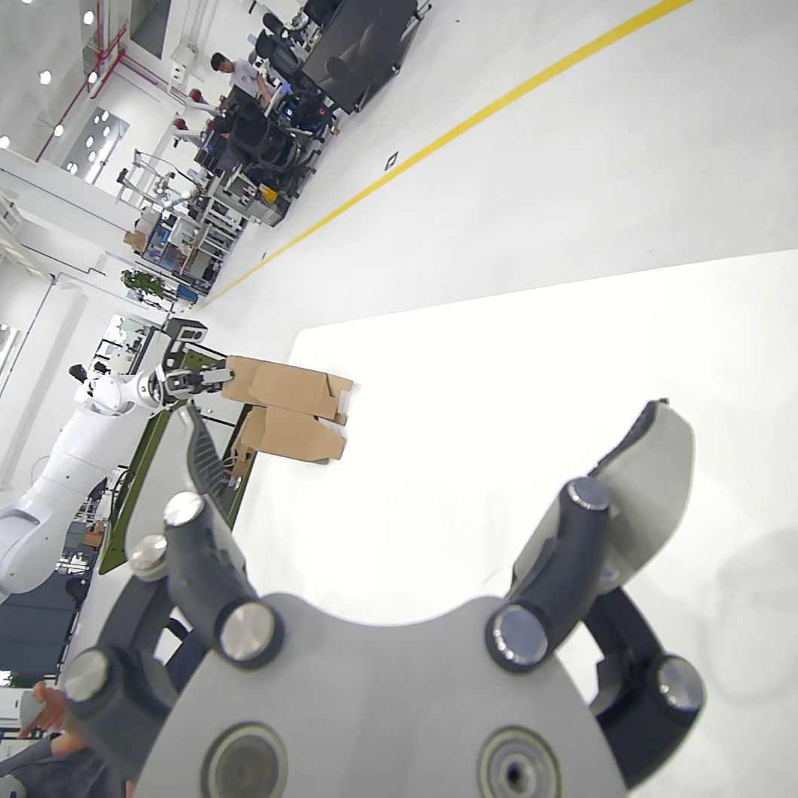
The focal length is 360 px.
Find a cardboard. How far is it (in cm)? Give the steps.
Location: (261, 383)
Edges: (282, 408), (291, 365)
Size in the image = √((291 - 282)² + (408 - 365)²) = 44 px
Real size ≈ 7.4 cm
Distance from the camera = focal length × real size / size in the image = 360 × 7.4 / 44 = 60.5 cm
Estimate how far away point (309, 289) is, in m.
2.53
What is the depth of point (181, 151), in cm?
511.3
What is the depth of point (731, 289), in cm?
24.9
